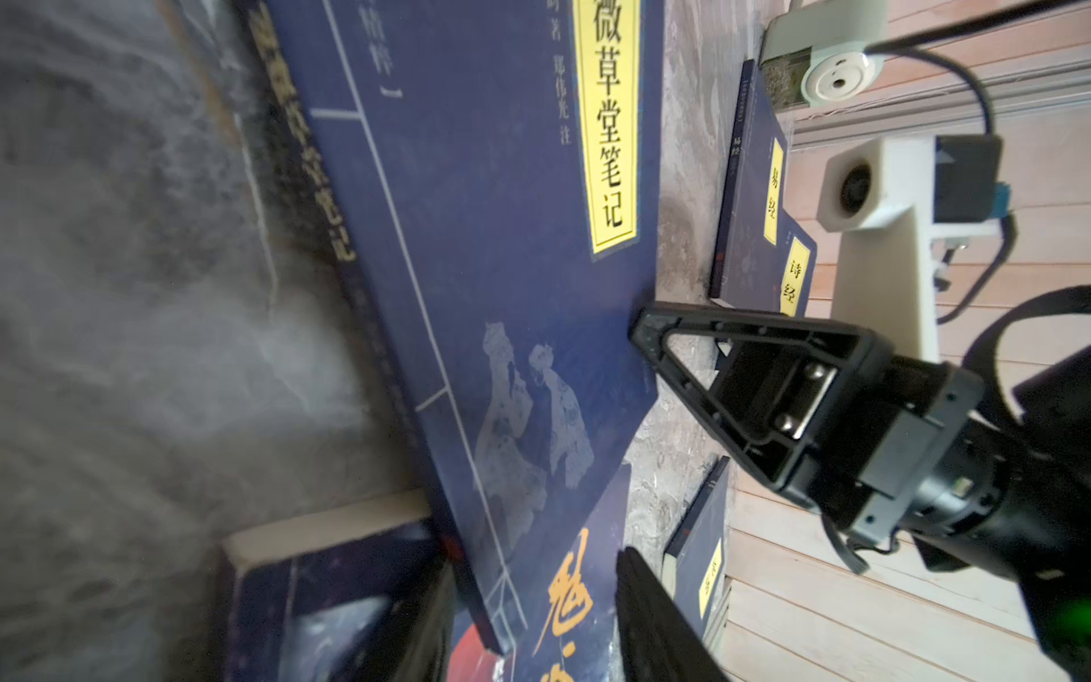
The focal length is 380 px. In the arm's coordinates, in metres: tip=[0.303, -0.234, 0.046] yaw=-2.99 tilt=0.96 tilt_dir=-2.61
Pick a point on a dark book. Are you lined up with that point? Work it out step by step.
Dark book: pixel (316, 572)
Going straight down, the gripper lands at: (513, 552)
Gap right in the image ≈ -0.042 m
Gap up in the image ≈ 0.017 m (measured parallel to the ground, though from here the point appears below the landing spot)
Image right, in the arm's axes = (cos(yaw), sin(yaw)) = (cos(-2.99), sin(-2.99)) = (-0.989, -0.151)
Image up, in the arm's axes = (-sin(yaw), cos(yaw)) = (0.151, -0.989)
Move = gap right * image right + gap up * image up = -0.042 * (-0.989, -0.151) + 0.017 * (0.151, -0.989) = (0.044, -0.010) m
Target = tip + move = (0.303, -0.234) + (0.044, -0.010) = (0.347, -0.244) m
Length of the move = sqrt(0.044^2 + (-0.010)^2) = 0.045 m
Lined up (within 0.02 m)? 0.045 >= 0.02, so no
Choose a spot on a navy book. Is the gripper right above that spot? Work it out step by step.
Navy book: pixel (471, 121)
Going straight down, the gripper lands at: (513, 552)
Gap right in the image ≈ -0.010 m
Gap up in the image ≈ 0.096 m
Image right, in the arm's axes = (cos(yaw), sin(yaw)) = (cos(-2.99), sin(-2.99)) = (-0.989, -0.151)
Image up, in the arm's axes = (-sin(yaw), cos(yaw)) = (0.151, -0.989)
Move = gap right * image right + gap up * image up = -0.010 * (-0.989, -0.151) + 0.096 * (0.151, -0.989) = (0.024, -0.093) m
Target = tip + move = (0.303, -0.234) + (0.024, -0.093) = (0.327, -0.327) m
Length of the move = sqrt(0.024^2 + (-0.093)^2) = 0.096 m
Lined up (within 0.02 m)? 0.096 >= 0.02, so no
